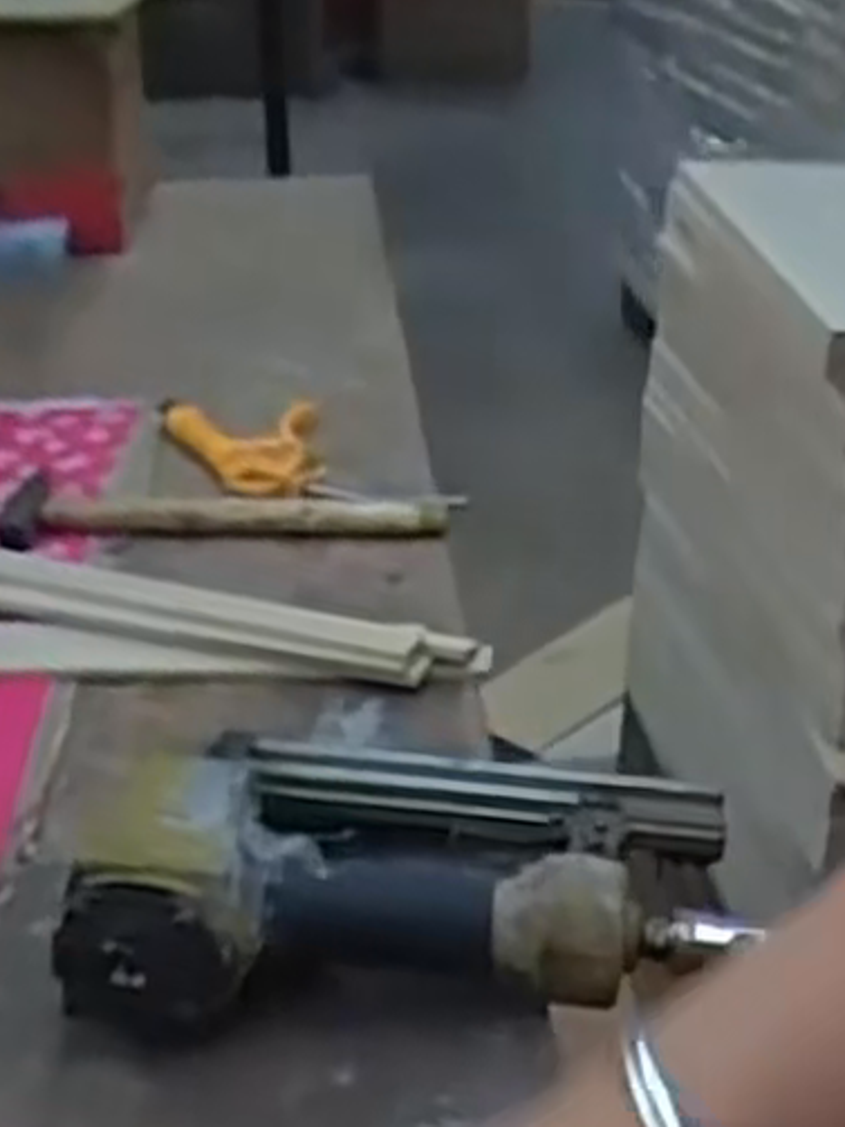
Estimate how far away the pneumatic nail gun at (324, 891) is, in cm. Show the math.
Edges: (62, 900), (720, 846)
Physical size ≈ 25.1 cm
Apparent size = √((720 - 62)² + (900 - 846)²) = 660 px
Focal length ≈ 1600 px
Depth = focal length × physical size / apparent size = 1600 × 25.1 / 660 = 60.8 cm
